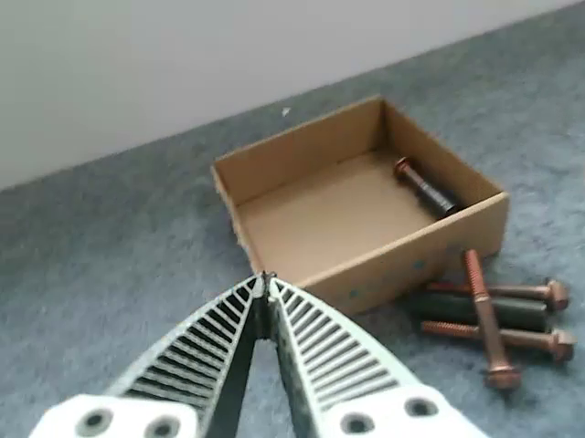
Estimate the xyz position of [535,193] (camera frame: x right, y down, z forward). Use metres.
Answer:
(0.173, -0.018, 0.296)

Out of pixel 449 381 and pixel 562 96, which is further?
pixel 562 96

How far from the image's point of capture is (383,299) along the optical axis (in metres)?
0.259

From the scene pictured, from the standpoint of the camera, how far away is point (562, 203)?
0.284 meters

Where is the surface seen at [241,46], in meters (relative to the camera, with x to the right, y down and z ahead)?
(-0.054, -0.183, 0.438)

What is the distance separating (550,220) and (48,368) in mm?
361

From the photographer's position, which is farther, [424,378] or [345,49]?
[345,49]

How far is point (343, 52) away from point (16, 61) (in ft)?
1.098

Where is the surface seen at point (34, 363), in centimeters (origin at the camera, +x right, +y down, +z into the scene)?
(-18.7, 10.5, 29.8)

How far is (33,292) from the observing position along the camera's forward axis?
13.93 inches

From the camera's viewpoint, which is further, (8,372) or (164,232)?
(164,232)

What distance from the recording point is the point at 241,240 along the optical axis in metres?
0.260

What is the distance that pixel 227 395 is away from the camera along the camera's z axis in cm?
8.9

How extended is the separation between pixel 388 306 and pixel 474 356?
5.6 cm

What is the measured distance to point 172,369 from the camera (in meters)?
0.088

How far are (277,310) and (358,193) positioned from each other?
0.235 m

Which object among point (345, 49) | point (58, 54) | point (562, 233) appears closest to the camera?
point (562, 233)

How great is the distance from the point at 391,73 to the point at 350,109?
163mm

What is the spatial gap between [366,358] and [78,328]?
0.947 feet

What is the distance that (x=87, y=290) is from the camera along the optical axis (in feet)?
1.111

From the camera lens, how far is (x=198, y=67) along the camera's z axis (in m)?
0.443

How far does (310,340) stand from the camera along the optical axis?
9.9cm

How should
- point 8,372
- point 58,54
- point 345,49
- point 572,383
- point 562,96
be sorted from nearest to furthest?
point 572,383 → point 8,372 → point 562,96 → point 58,54 → point 345,49
